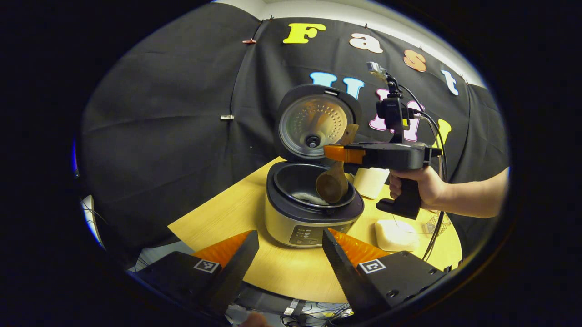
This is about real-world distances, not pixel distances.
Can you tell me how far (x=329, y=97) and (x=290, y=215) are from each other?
0.309 meters

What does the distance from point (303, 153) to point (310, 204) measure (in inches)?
8.37

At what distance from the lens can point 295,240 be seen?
0.263 meters

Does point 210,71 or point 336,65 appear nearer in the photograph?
point 210,71

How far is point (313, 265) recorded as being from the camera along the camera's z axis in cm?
25.7

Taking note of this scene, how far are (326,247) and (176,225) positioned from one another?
386 millimetres

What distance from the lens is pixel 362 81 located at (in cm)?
65.8

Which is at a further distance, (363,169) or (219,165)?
(219,165)

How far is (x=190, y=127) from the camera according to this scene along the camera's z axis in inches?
24.61

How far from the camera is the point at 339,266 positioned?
81mm

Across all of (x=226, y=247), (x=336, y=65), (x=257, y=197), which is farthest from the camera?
(x=336, y=65)

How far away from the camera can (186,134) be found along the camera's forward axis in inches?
24.24

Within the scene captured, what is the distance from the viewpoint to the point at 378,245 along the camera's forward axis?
12.18 inches

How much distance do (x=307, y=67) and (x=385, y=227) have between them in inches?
40.10

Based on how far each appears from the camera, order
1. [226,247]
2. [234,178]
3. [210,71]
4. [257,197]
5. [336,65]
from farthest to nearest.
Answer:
[234,178] > [336,65] > [210,71] > [257,197] > [226,247]

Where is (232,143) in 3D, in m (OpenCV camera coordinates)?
(-0.408, -0.184, 0.955)

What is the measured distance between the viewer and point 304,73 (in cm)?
74.0

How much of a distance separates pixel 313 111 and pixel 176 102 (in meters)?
0.659

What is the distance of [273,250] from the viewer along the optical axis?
0.943 feet

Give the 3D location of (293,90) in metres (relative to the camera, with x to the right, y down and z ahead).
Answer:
(0.006, -0.199, 0.293)

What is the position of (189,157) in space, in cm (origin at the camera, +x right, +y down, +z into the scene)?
(-57.5, -5.8, 68.5)

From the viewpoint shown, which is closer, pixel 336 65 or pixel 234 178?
pixel 336 65

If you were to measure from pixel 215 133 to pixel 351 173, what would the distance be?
908mm
